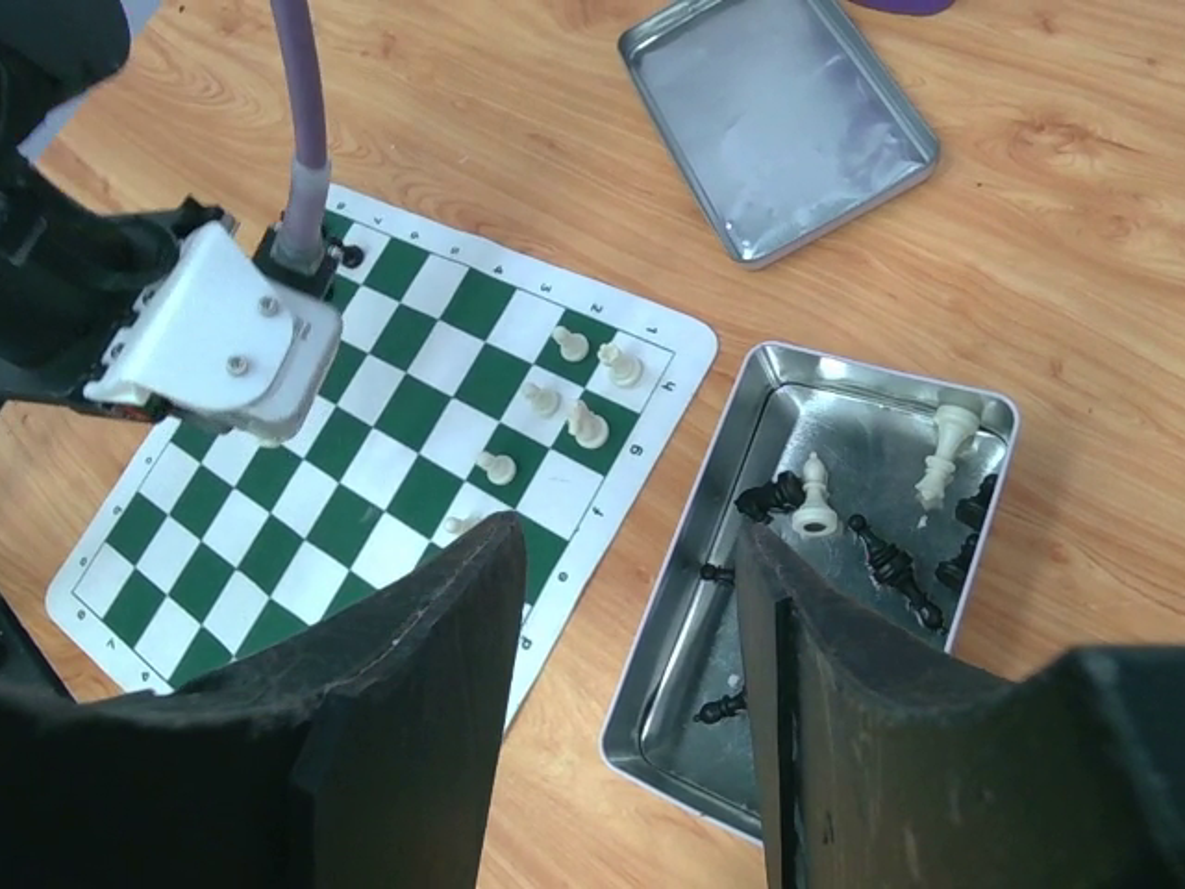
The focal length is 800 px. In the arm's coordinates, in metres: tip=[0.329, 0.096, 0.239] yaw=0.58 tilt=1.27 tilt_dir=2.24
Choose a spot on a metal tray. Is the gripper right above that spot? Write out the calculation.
Metal tray: at (800, 139)
Spot straight below the gripper: (795, 661)
Offset right in the image ≈ 0.024 m
Offset up in the image ≈ 0.275 m
Image right, in the arm's axes = (cos(yaw), sin(yaw)) = (cos(0.58), sin(0.58)) = (0.836, 0.548)
Image up, in the arm's axes = (-sin(yaw), cos(yaw)) = (-0.548, 0.836)
Move = offset right · image right + offset up · image up = 0.024 · (0.836, 0.548) + 0.275 · (-0.548, 0.836) = (-0.131, 0.243) m
New position = tip + move = (0.329, 0.096) + (-0.131, 0.243) = (0.198, 0.339) m
Length of the move = √((-0.131)² + 0.243²) = 0.276 m
Lined up (within 0.02 m)? 0.276 ≥ 0.02, so no
